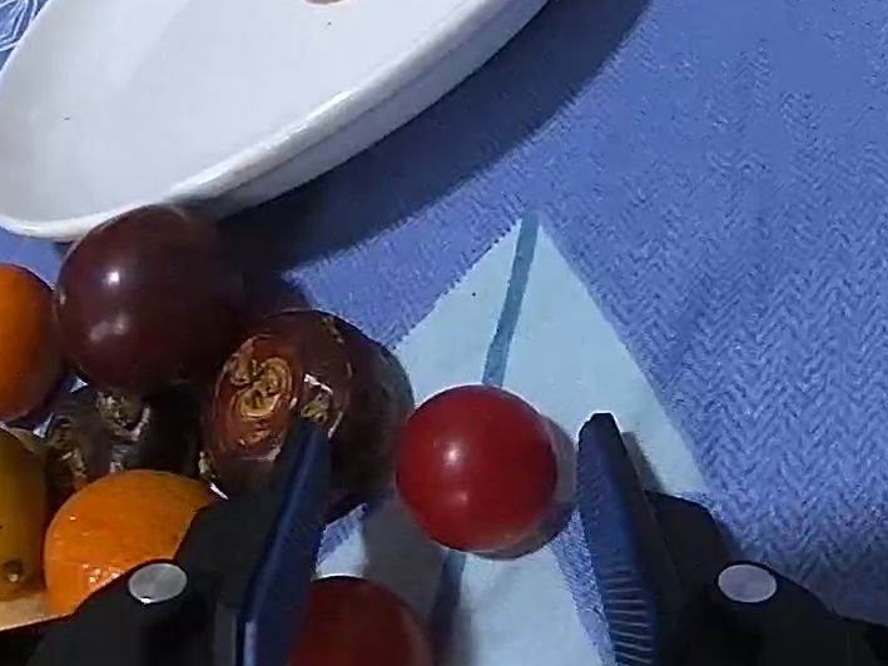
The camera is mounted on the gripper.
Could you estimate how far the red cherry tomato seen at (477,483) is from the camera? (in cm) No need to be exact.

Around 11 cm

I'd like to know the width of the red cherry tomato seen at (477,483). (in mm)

Around 25 mm

